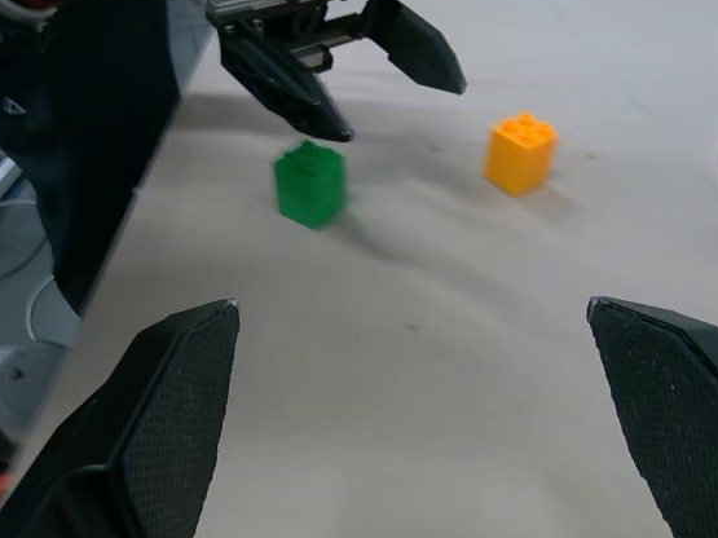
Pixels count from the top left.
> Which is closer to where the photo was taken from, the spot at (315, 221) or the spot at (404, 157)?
spot at (315, 221)
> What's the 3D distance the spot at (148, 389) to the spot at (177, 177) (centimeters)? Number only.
29.2
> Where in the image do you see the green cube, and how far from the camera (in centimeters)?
(309, 182), 27.4 cm
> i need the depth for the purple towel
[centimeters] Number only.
Can't see any purple towel
